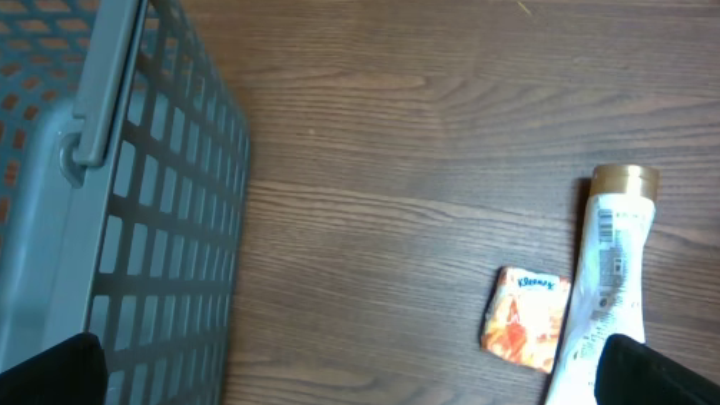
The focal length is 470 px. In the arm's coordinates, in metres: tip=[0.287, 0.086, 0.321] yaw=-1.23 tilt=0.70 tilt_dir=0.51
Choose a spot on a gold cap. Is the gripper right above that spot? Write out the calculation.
Gold cap: pixel (626, 179)
Where the gripper would land: (393, 321)
Gap right in the image ~ 0.183 m
Gap up in the image ~ 0.110 m
Image right, in the arm's axes = (cos(yaw), sin(yaw)) = (cos(-1.23), sin(-1.23)) = (0.334, -0.942)
Image up, in the arm's axes = (-sin(yaw), cos(yaw)) = (0.942, 0.334)
Move = gap right * image right + gap up * image up = 0.183 * (0.334, -0.942) + 0.110 * (0.942, 0.334) = (0.165, -0.136) m
Target = tip + move = (0.287, 0.086) + (0.165, -0.136) = (0.452, -0.050) m
Distance to move = sqrt(0.165**2 + (-0.136)**2) = 0.214 m
Lined up (within 0.02 m)? 0.214 >= 0.02, so no
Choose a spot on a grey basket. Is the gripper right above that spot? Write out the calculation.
Grey basket: pixel (6, 20)
Where the gripper would land: (393, 321)
Gap right in the image ~ -0.304 m
Gap up in the image ~ 0.233 m
Image right, in the arm's axes = (cos(yaw), sin(yaw)) = (cos(-1.23), sin(-1.23)) = (0.334, -0.942)
Image up, in the arm's axes = (-sin(yaw), cos(yaw)) = (0.942, 0.334)
Move = gap right * image right + gap up * image up = -0.304 * (0.334, -0.942) + 0.233 * (0.942, 0.334) = (0.118, 0.364) m
Target = tip + move = (0.287, 0.086) + (0.118, 0.364) = (0.405, 0.450) m
Distance to move = sqrt(0.118**2 + 0.364**2) = 0.383 m
Lined up (within 0.02 m)? 0.383 >= 0.02, so no
